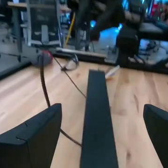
How far must I push the gripper forward so the fingertips line up with the duct located at (97, 107) (centimetres)? Round it.
15cm
